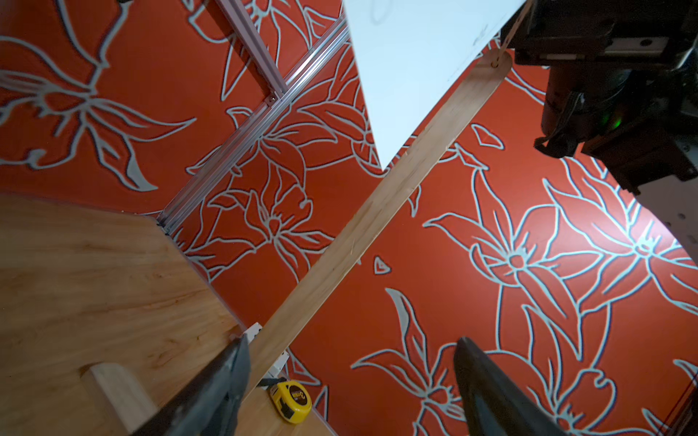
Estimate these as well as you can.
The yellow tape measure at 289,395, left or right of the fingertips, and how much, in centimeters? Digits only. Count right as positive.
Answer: -9.6
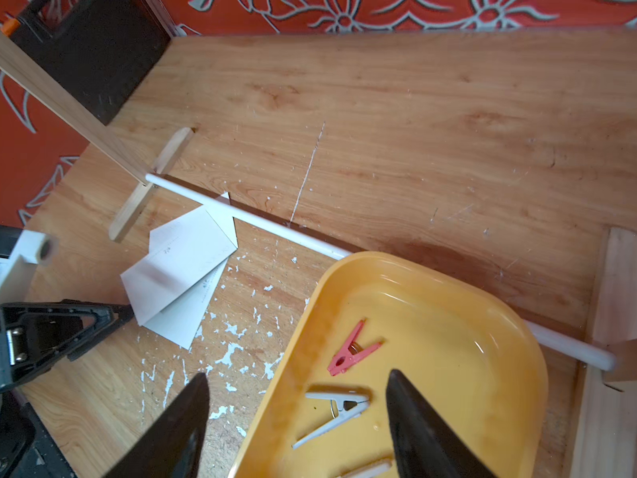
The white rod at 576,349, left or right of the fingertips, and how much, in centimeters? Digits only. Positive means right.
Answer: 20.9
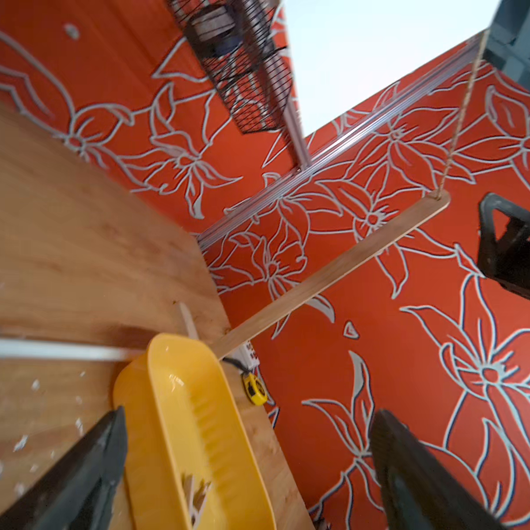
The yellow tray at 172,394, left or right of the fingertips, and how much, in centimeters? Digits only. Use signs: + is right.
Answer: -10.6
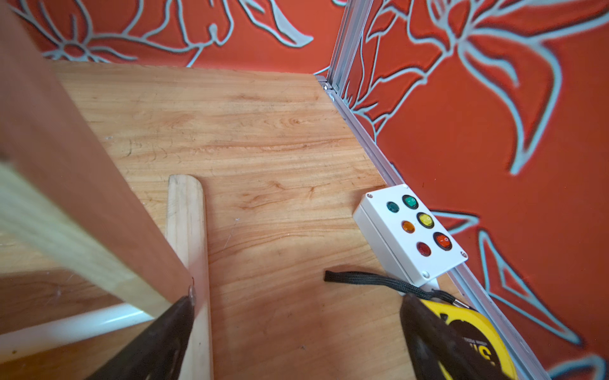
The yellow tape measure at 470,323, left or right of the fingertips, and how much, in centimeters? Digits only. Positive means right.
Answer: 13.1
